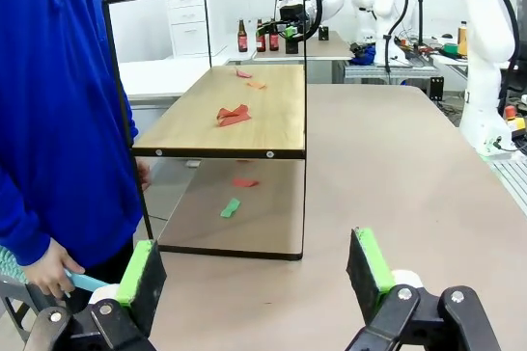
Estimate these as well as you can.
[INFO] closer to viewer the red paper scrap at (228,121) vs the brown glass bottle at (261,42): The red paper scrap.
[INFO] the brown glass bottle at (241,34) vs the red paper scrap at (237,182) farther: The brown glass bottle.
